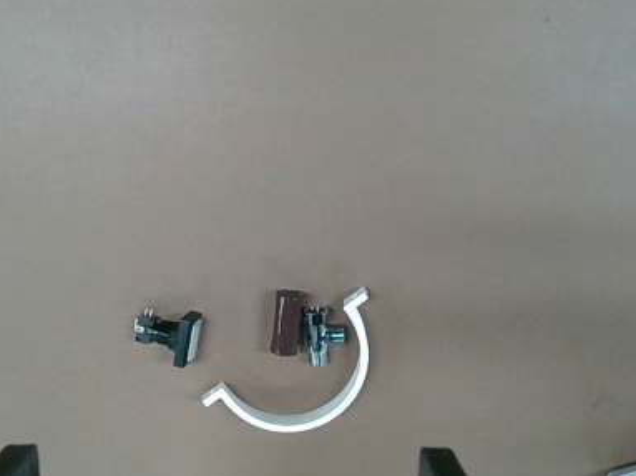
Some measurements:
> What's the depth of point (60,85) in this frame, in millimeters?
around 603 mm
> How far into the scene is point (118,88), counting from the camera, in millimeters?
around 606 mm
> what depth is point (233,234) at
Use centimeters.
around 63.4 cm
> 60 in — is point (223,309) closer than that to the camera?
yes
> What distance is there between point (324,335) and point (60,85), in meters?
around 0.354 m
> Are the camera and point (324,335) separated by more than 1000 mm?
no
